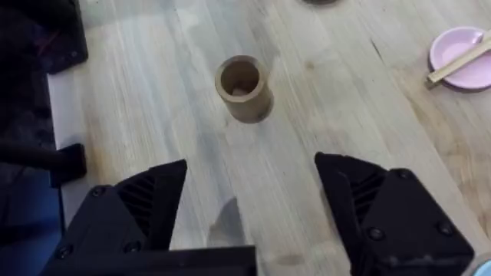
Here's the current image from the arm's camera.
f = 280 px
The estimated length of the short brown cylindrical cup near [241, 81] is 8.3 centimetres.
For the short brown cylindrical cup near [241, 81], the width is 5.3 centimetres.
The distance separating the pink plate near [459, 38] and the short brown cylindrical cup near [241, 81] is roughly 26.6 centimetres.
